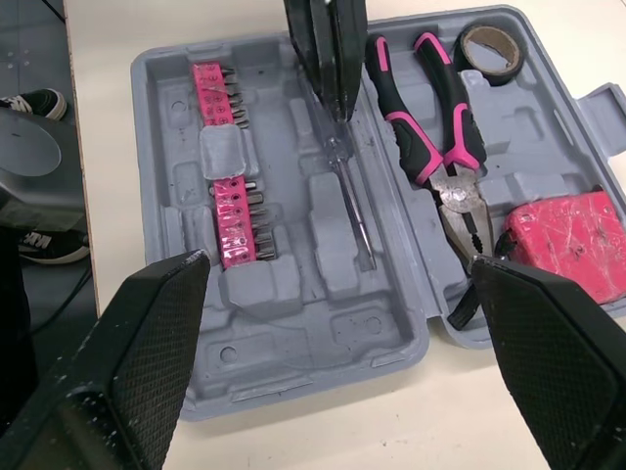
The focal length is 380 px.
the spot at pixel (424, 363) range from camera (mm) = 184
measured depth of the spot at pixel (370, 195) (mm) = 190
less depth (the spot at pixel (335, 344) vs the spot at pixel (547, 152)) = spot at pixel (335, 344)
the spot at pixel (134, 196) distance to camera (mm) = 204
